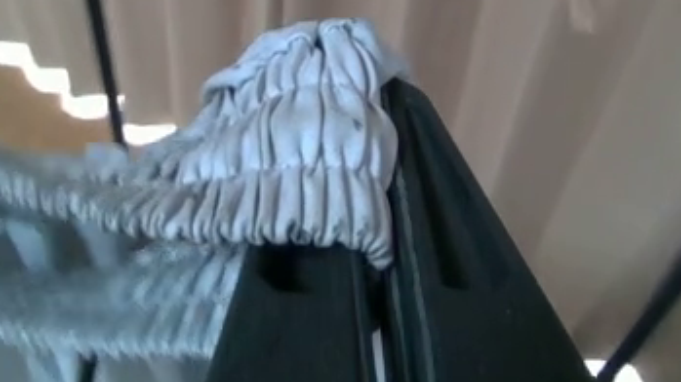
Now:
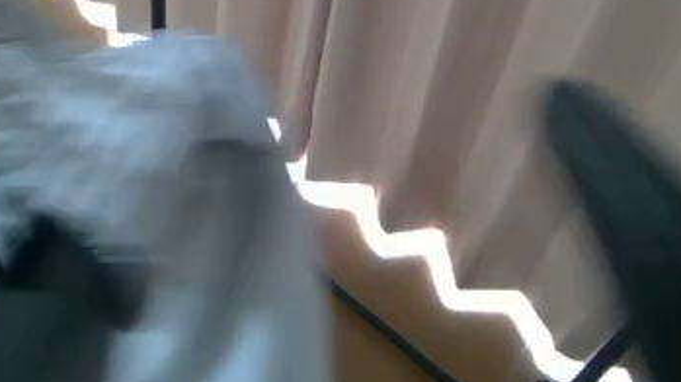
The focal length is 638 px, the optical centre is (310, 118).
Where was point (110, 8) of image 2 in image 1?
[61, 72]
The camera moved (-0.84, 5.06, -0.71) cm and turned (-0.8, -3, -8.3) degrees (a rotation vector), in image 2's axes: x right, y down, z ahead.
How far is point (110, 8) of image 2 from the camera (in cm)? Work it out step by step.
Match in image 1: (61, 72)
Lens distortion: small
Without the rotation = (61, 72) rotated by (0.8, 3, 8.3) degrees = (108, 31)
Disparity in y = 31 − 8 = 23 px
Pixels from centre = 31 − 118 = -87 px
Depth = (focal length × move down − pixels from centre × move ahead) ÷ disparity = (638 × 5.06 − (-87) × (-0.71)) ÷ 23 = (3228.28 − 61.77) ÷ 23 = 3166.51 ÷ 23 = 137.7 cm
